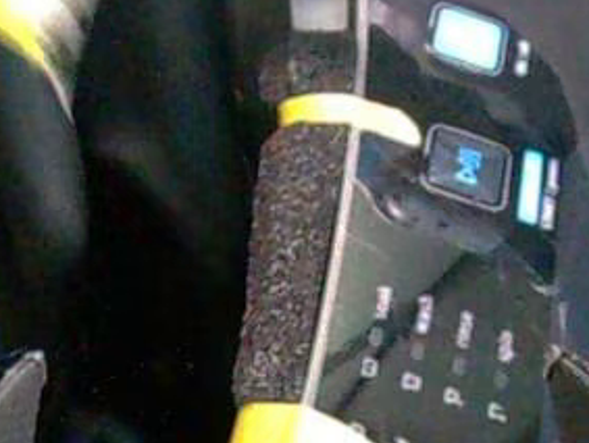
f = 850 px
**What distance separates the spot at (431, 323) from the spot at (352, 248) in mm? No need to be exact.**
24 mm

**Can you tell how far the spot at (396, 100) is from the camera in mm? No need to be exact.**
224 mm

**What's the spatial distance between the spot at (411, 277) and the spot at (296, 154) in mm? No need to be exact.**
43 mm

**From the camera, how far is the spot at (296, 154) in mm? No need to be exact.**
212 mm

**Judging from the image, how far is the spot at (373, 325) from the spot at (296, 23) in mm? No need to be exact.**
97 mm

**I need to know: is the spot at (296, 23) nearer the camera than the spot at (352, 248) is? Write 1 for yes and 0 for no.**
0

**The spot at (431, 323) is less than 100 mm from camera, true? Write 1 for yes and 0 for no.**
0

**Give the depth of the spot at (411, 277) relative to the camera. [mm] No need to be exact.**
195 mm

